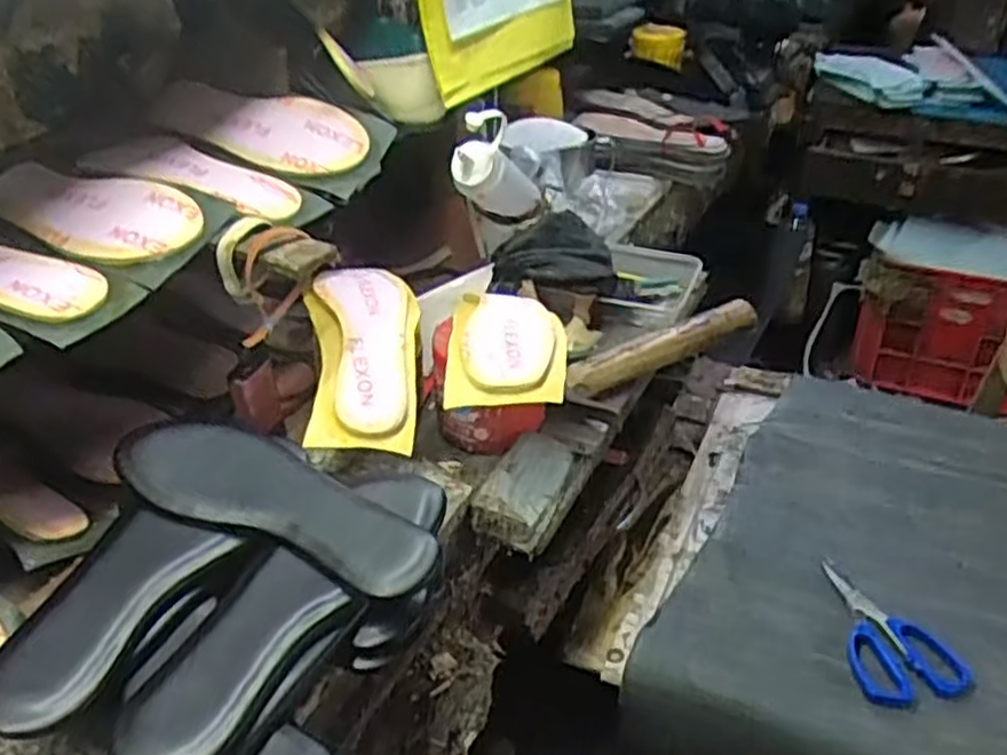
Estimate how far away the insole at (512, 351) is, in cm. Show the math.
Opposite edges: (447, 351), (567, 351)
Physical span across the view ≈ 10.1 cm
Span in the image = 567 - 447 = 120 px
Focal length ≈ 830 px
Distance from the camera = focal length × physical span / span in the image = 830 × 10.1 / 120 = 69.9 cm
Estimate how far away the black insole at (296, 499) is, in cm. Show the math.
Opposite edges: (125, 437), (434, 565)
Physical span across the view ≈ 22.8 cm
Span in the image = √((434 - 125)² + (565 - 437)²) = 334 px
Distance from the camera = focal length × physical span / span in the image = 830 × 22.8 / 334 = 56.7 cm
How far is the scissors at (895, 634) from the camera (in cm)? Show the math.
Opposite edges: (822, 571), (974, 680)
Physical span across the view ≈ 16.8 cm
Span in the image = √((974 - 822)² + (680 - 571)²) = 187 px
Distance from the camera = focal length × physical span / span in the image = 830 × 16.8 / 187 = 74.6 cm
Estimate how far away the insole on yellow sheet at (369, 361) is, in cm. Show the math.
Opposite edges: (362, 267), (357, 450)
Physical span across the view ≈ 15.4 cm
Span in the image = √((362 - 357)² + (450 - 267)²) = 183 px
Distance from the camera = focal length × physical span / span in the image = 830 × 15.4 / 183 = 69.8 cm
